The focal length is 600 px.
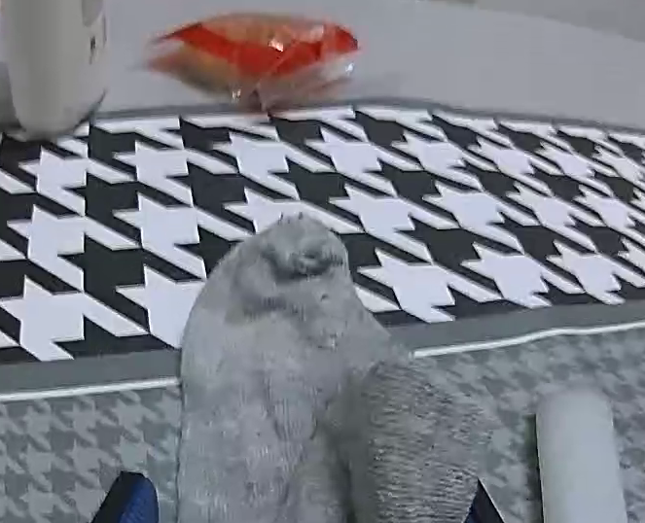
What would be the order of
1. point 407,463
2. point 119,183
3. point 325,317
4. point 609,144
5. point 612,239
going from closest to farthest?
point 407,463 → point 325,317 → point 119,183 → point 612,239 → point 609,144

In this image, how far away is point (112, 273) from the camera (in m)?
0.17

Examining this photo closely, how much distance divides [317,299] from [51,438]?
7.5cm

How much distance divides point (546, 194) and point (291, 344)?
0.468ft

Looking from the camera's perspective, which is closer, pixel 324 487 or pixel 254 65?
pixel 324 487

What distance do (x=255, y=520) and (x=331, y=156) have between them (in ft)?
0.48

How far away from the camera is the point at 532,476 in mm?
140

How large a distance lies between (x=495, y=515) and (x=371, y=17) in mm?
318

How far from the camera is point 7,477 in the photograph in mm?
117

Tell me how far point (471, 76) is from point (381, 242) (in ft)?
0.52

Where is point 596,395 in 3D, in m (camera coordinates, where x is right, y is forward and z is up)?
(0.075, 0.149, -0.035)

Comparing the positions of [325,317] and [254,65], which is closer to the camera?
[325,317]

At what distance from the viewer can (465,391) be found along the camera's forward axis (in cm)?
15.7

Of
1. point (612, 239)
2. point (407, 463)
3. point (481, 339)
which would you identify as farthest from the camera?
point (612, 239)

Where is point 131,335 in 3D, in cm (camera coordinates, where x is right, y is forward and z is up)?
(-5.1, 15.3, -1.9)

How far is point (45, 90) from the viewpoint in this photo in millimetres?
200

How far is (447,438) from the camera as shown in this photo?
101 millimetres

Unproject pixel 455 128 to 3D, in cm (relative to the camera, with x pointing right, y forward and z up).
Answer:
(5.9, 26.0, 6.0)

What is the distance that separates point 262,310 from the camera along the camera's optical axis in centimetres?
15.3

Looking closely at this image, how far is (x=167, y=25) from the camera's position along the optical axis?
0.30 meters

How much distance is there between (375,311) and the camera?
0.17 metres

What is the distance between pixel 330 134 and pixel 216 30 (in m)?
0.07

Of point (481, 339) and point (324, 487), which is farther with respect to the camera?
point (481, 339)
